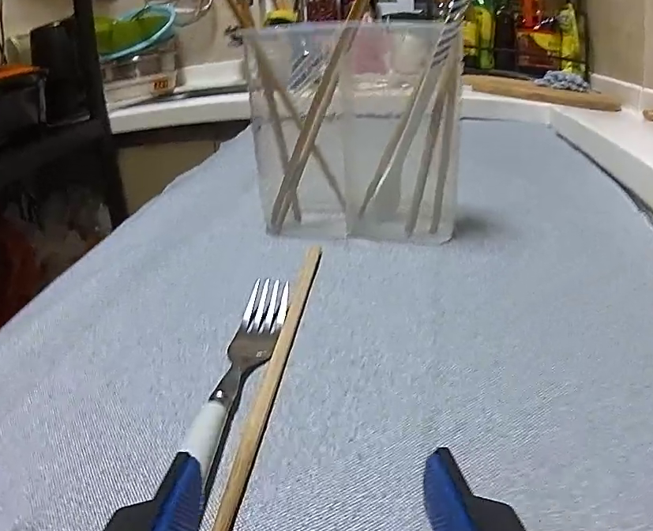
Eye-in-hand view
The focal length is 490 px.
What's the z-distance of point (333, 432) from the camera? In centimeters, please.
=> 18.1 cm
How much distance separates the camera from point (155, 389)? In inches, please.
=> 8.2 in
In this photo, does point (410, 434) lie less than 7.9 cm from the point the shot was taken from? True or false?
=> false
